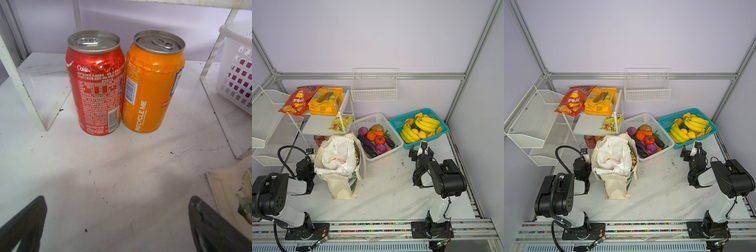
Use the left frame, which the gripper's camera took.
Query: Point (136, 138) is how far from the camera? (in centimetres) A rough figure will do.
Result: roughly 21 centimetres
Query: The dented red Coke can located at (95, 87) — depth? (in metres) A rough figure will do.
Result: roughly 0.15 metres
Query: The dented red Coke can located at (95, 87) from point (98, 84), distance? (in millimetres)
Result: roughly 4 millimetres
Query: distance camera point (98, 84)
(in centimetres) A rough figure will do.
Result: roughly 14 centimetres
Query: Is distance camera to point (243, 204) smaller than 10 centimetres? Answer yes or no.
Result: no
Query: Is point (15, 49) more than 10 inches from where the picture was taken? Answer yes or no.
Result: yes
